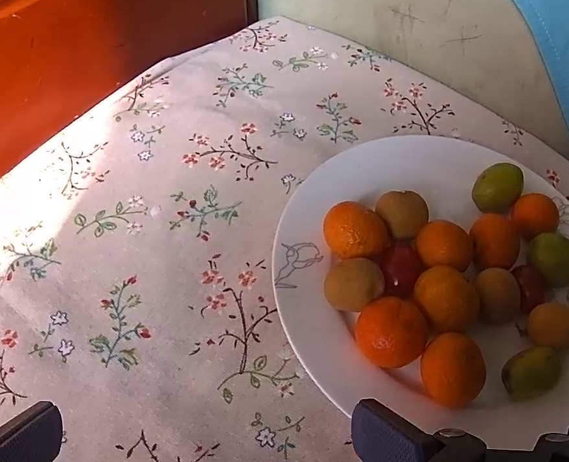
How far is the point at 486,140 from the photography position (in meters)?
0.320

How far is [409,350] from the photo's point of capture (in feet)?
0.666

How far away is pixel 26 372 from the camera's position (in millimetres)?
209

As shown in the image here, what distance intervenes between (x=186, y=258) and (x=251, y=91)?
6.11 inches

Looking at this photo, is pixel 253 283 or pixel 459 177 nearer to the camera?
pixel 253 283

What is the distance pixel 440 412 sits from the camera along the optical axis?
0.199 meters

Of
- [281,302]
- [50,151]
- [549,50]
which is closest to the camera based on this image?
[281,302]

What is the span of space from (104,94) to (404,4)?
0.800ft

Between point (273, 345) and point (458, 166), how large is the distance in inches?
6.55

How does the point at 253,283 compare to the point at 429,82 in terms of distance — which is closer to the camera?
the point at 253,283

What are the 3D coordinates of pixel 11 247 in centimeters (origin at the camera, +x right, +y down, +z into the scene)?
(-16.3, 0.7, 25.9)

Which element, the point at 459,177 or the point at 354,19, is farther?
the point at 354,19

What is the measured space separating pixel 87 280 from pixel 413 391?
0.586 feet

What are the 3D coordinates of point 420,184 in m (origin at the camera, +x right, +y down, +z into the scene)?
(0.084, -0.030, 0.289)

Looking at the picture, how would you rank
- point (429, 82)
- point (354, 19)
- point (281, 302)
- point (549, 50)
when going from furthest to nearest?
point (354, 19) → point (429, 82) → point (549, 50) → point (281, 302)

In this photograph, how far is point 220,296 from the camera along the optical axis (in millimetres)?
246

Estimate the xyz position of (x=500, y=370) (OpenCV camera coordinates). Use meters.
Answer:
(0.108, 0.064, 0.214)

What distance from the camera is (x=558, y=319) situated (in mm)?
208

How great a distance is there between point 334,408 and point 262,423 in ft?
0.109

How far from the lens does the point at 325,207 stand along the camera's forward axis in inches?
10.53

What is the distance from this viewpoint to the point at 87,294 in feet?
0.796

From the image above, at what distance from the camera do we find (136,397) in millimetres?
207

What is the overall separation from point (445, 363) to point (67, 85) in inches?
12.02
